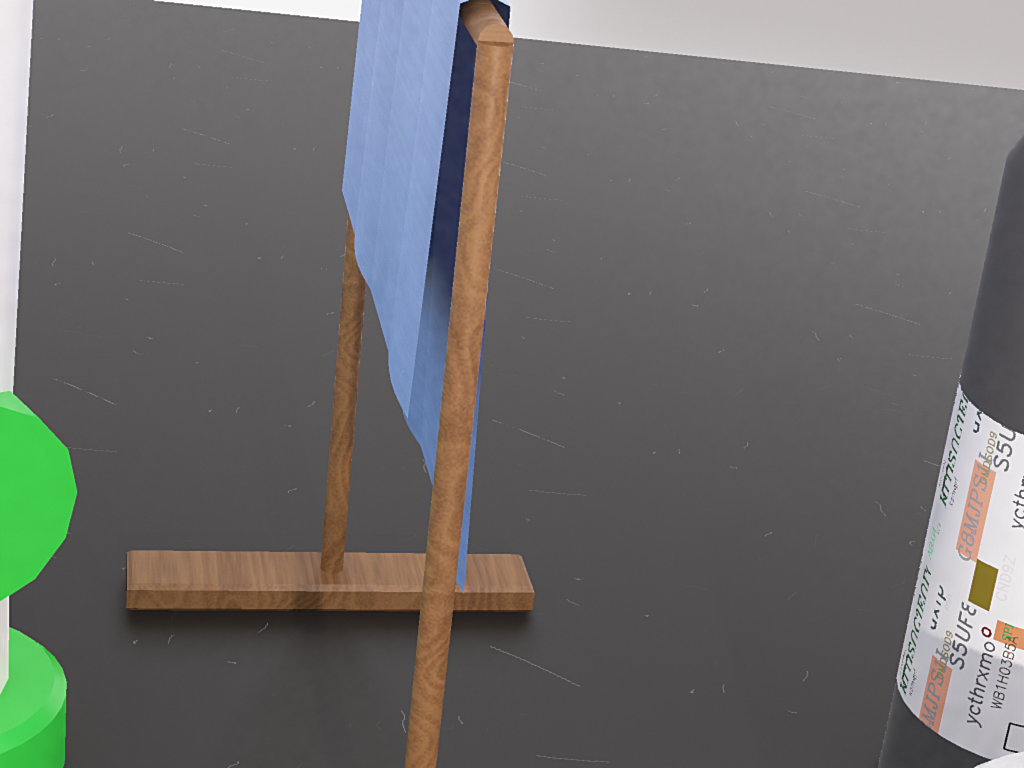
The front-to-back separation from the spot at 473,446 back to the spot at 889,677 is 9.3 inches.
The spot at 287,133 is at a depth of 54.1 inches.
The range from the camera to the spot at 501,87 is 19.4 inches.
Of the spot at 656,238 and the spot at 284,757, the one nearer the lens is the spot at 284,757.
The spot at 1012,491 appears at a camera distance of 25.4 inches.
